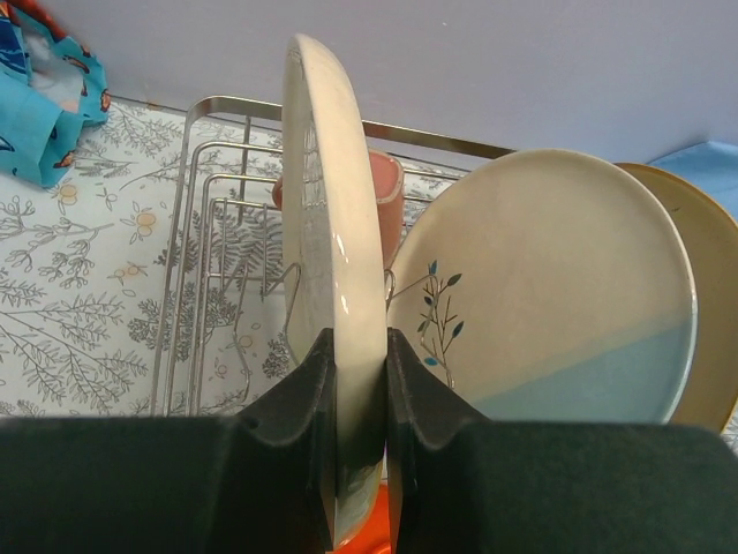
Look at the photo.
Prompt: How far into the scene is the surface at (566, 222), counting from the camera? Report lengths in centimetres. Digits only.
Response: 25

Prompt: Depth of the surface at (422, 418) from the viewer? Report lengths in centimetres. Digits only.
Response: 8

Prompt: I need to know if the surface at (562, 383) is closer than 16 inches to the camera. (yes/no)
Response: Yes

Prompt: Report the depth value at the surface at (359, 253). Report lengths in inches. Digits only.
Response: 4

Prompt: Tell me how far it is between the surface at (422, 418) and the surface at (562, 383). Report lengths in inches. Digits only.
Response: 7

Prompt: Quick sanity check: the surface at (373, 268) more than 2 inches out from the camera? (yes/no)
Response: Yes

